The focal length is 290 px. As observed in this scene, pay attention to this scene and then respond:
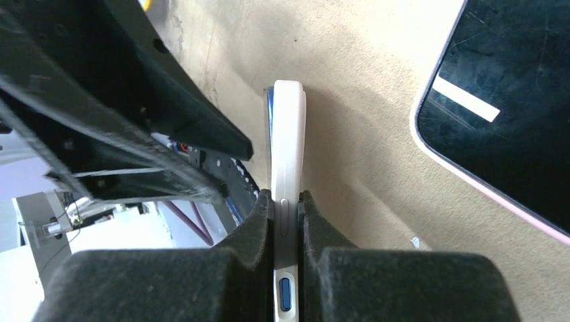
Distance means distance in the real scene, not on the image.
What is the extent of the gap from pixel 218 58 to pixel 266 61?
88mm

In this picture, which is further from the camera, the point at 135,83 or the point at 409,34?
the point at 135,83

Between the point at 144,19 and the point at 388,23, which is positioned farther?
the point at 144,19

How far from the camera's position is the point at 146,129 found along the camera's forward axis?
0.188m

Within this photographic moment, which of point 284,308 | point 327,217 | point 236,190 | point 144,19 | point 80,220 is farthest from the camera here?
point 80,220

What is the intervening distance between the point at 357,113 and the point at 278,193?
60 mm

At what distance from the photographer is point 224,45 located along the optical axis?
253 mm

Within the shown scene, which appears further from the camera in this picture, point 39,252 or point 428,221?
point 39,252

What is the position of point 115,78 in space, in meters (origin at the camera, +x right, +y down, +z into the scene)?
(-0.099, -0.049, 0.164)

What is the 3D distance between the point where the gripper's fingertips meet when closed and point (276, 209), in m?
0.032

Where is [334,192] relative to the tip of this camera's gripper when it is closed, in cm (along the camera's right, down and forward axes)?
(2.8, 0.1, 2.9)

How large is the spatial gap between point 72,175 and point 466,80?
0.601 feet

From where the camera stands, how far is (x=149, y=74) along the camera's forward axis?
160 millimetres

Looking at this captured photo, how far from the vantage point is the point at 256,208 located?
0.372 ft

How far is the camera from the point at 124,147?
13.7cm

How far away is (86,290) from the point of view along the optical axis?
0.103 feet

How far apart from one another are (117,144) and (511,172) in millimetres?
156

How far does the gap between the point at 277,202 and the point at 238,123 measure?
6.44 inches

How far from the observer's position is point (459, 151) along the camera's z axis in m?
0.099

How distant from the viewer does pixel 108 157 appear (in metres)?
0.155

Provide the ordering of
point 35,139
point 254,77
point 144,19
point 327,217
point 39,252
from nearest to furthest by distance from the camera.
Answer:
point 35,139 < point 144,19 < point 327,217 < point 254,77 < point 39,252

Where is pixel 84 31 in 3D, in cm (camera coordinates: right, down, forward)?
(-10.3, -6.8, 14.4)

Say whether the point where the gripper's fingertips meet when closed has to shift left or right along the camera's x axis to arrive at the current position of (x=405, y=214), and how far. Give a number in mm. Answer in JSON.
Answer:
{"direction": "right", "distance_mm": 56}

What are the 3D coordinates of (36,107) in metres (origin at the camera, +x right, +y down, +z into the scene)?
(-0.104, -0.024, 0.118)

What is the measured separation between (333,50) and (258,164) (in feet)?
0.431

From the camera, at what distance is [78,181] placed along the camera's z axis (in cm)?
15.5

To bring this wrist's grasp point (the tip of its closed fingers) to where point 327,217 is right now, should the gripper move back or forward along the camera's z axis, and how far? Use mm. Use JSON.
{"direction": "forward", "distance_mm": 41}
